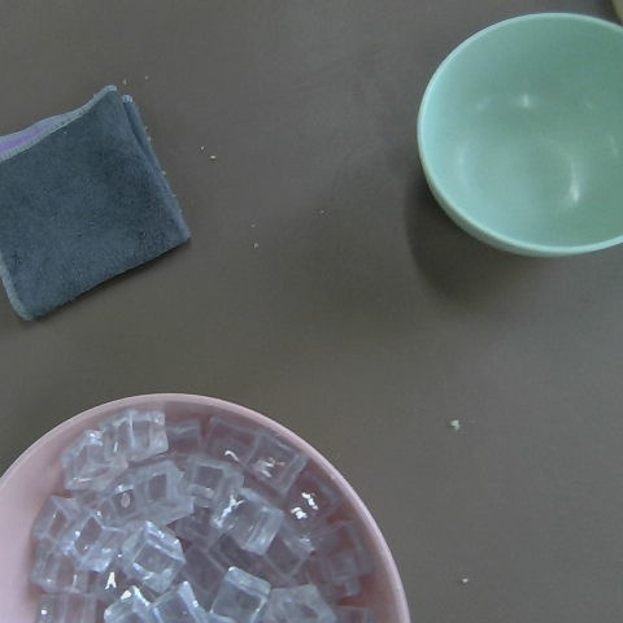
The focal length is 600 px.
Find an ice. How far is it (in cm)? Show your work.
Pixel: (151, 552)
Opposite edges: (126, 540), (178, 571)
Size in the image = √((178 − 126)² + (571 − 540)²) = 61 px
Actual size ≈ 2.9 cm
Depth = focal length × actual size / size in the image = 600 × 2.9 / 61 = 28.5 cm
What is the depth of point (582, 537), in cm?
31.6
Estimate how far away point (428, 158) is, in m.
0.313
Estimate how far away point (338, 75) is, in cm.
39.2
